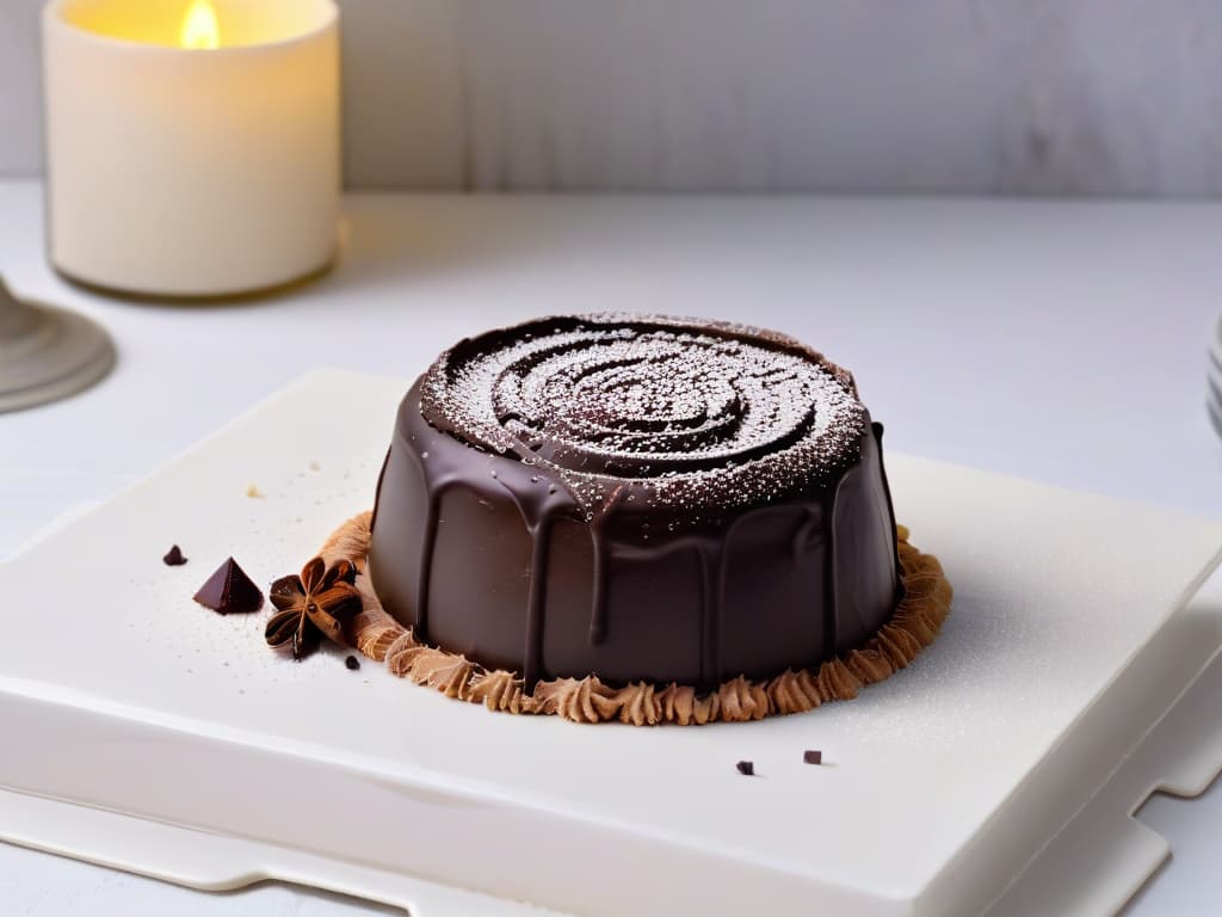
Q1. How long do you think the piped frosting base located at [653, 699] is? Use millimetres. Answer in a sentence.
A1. The longest side of the piped frosting base located at [653, 699] is approximately 142 mm.

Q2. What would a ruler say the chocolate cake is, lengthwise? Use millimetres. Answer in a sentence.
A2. The estimated length of the chocolate cake is 131 mm.

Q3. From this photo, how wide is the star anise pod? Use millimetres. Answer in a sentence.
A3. The real width of the star anise pod is roughly 30 mm.

